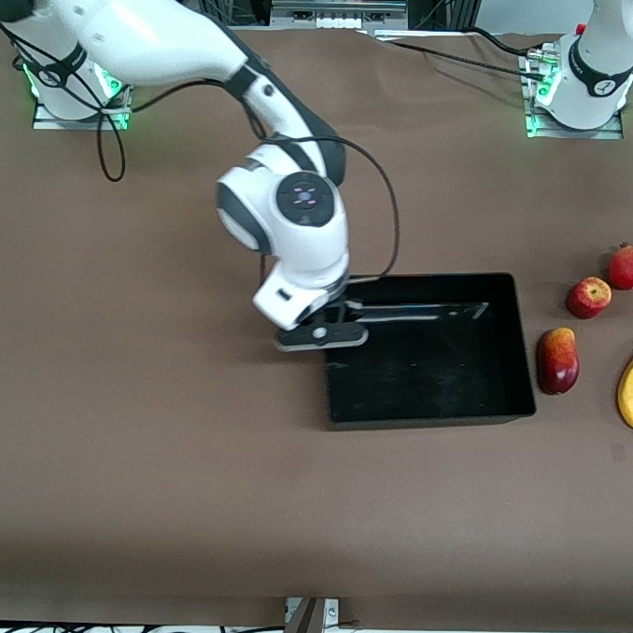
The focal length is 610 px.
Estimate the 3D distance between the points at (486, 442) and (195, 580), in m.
0.535
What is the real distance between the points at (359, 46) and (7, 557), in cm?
118.3
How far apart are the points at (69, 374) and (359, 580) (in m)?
0.615
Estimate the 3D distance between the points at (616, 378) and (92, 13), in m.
0.978
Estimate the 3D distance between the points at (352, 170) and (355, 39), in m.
0.311
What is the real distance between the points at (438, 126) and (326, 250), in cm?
70.5
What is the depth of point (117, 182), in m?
1.219
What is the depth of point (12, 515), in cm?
100.6
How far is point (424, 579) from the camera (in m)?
0.981
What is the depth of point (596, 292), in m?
1.070
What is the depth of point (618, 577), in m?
0.981
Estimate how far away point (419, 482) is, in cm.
103.0
